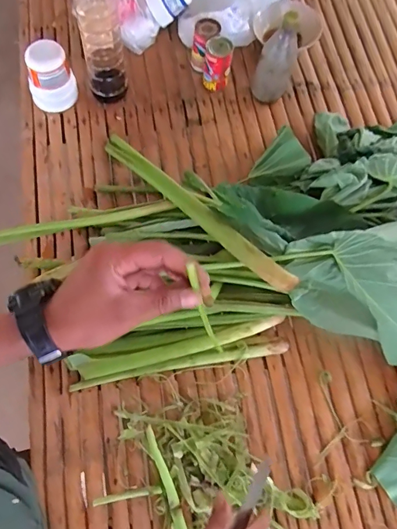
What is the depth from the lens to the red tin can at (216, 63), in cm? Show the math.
Edge pixels: (220, 35), (214, 92)
True size parallel to the image plane ≈ 11.4 cm
Apparent size = √((220 − 214)² + (92 − 35)²) = 57 px
Focal length ≈ 410 px
Depth = focal length × true size ÷ apparent size = 410 × 11.4 ÷ 57 = 82.0 cm
